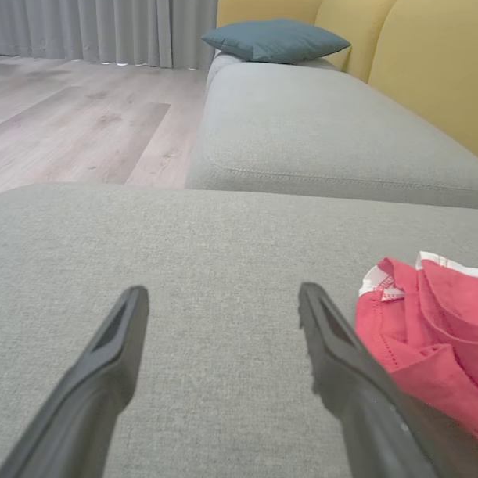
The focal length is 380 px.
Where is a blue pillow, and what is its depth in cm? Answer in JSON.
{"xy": [275, 40], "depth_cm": 152.3}
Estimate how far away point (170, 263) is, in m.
0.309
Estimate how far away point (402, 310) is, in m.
0.224
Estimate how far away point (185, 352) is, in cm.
23.4
